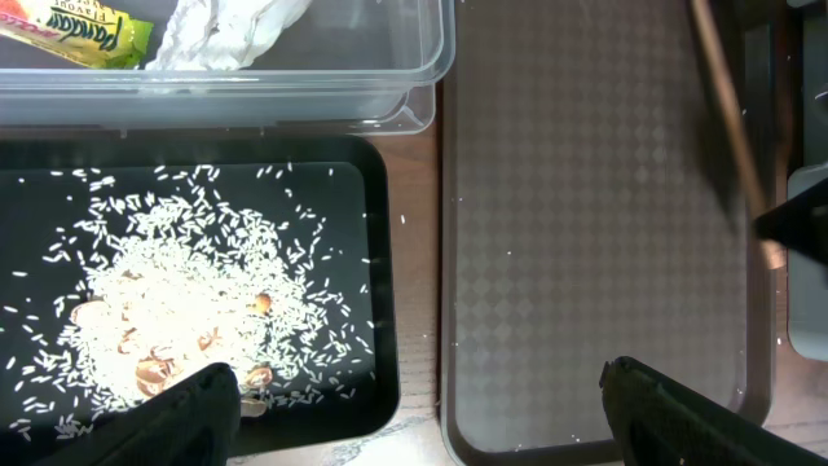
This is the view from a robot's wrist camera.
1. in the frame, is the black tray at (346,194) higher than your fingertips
yes
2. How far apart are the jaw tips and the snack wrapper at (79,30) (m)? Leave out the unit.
0.290
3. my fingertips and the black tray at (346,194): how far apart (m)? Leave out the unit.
0.214
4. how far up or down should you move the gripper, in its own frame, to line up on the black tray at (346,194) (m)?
0.033 down
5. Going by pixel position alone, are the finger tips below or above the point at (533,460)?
above
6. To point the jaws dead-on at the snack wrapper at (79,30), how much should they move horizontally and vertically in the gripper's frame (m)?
0.198 left and 0.072 up
